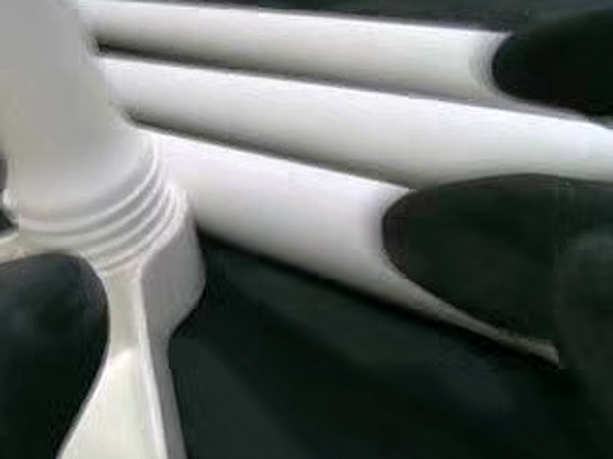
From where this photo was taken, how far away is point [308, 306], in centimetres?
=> 22.4 centimetres
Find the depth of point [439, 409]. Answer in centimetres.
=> 19.0 centimetres
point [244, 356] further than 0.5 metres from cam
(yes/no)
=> no
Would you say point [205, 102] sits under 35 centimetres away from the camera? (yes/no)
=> yes
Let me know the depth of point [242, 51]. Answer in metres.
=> 0.299 metres
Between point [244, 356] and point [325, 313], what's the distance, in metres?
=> 0.026 metres
